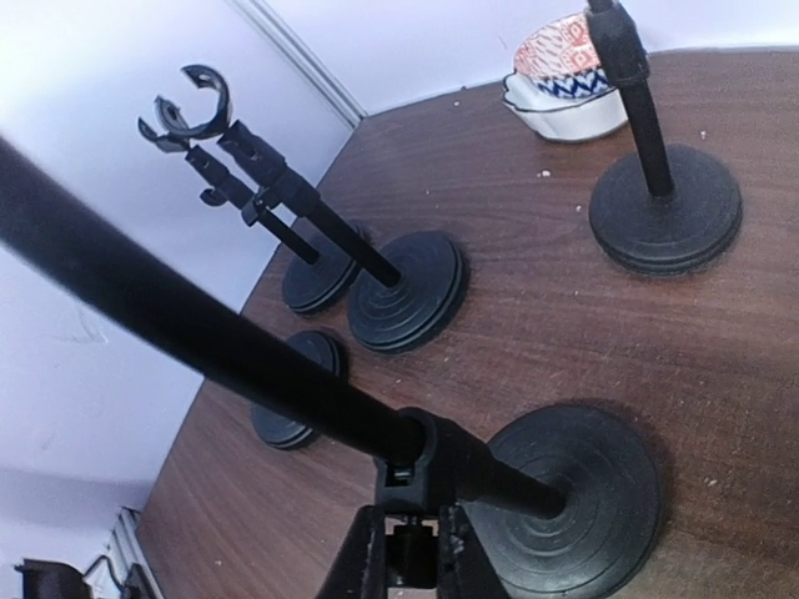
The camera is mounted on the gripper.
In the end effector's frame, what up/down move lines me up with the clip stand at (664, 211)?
up by 0.044 metres
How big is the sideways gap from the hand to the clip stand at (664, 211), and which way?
right by 0.161 metres
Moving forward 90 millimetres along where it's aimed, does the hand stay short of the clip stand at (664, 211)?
yep
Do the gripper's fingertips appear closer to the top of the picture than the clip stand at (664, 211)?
nope
